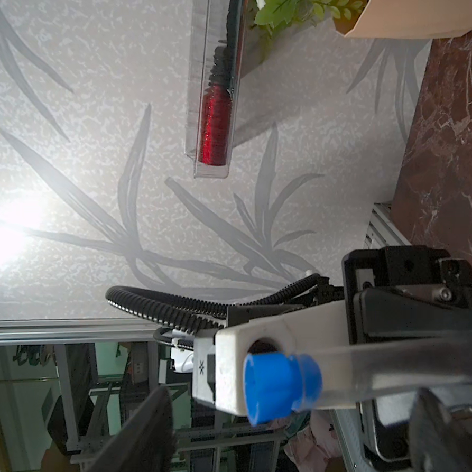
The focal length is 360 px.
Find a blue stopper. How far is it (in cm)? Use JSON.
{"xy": [280, 379], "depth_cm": 9.7}
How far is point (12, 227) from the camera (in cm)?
65.8
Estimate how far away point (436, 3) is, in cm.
44.2
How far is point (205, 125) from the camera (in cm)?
55.0
